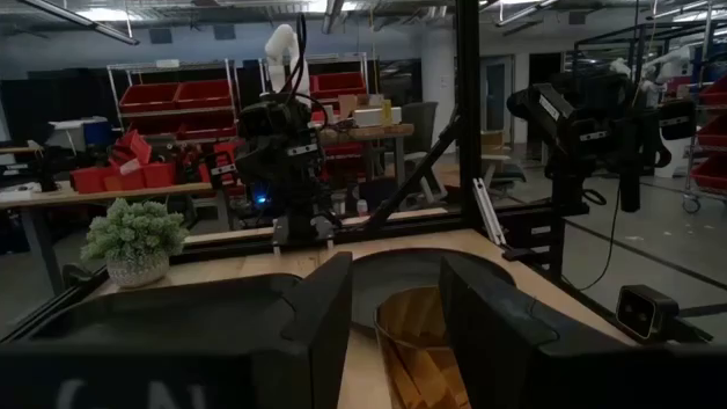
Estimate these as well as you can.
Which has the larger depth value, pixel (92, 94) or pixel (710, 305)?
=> Pixel (92, 94).
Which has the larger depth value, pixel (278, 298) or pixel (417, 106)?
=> Pixel (417, 106).
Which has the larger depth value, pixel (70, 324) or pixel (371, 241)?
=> Pixel (371, 241).
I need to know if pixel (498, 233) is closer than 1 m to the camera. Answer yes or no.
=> Yes.
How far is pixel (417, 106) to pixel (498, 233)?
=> 1.911 m.
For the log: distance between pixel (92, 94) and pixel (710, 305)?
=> 5.591 m.
